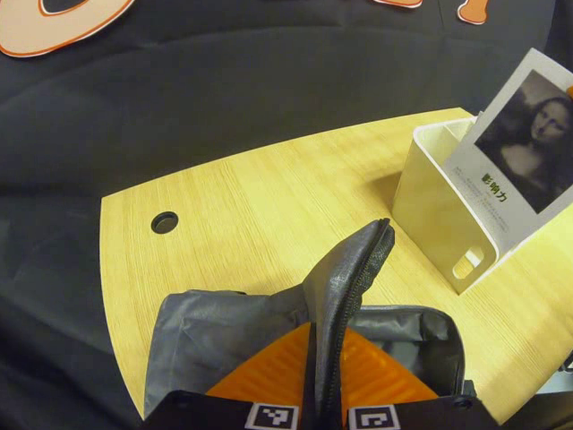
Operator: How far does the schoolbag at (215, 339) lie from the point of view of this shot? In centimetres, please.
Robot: Maybe 32.3 centimetres.
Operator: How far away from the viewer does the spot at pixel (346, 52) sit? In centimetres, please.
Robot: Roughly 49.1 centimetres from the viewpoint.
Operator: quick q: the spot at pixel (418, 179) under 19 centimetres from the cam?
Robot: no
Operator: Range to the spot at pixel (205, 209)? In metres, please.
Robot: Roughly 0.538 metres.
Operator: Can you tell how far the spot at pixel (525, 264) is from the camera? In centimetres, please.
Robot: Looks like 41.5 centimetres.
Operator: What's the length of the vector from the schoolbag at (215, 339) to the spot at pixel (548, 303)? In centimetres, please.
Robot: Looks like 58.3 centimetres.
